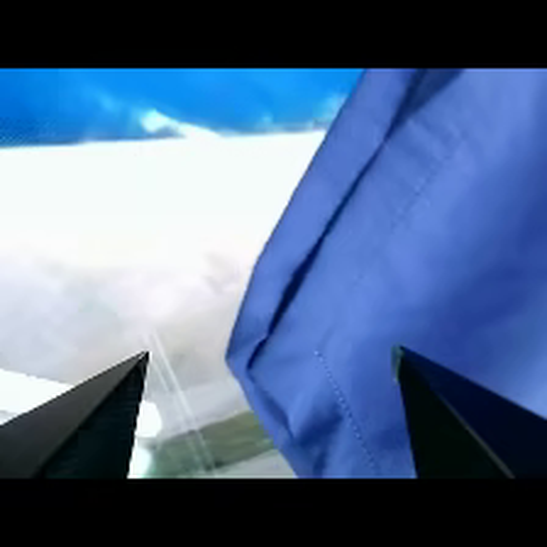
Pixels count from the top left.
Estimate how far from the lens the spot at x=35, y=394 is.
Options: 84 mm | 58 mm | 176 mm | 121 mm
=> 176 mm
